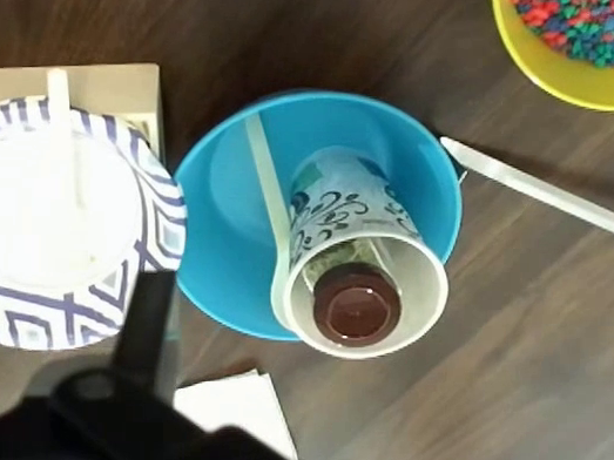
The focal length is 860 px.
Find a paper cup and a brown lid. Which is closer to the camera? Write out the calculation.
Paper cup: pixel (345, 204), depth: about 47.2 cm
Brown lid: pixel (356, 304), depth: about 42.4 cm
Comparison: 42.4 < 47.2
Closer to the camera: brown lid
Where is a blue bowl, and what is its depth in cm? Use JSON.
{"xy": [314, 120], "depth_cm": 53.0}
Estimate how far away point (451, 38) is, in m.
0.512
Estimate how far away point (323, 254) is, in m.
0.447
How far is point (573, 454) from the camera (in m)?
0.744
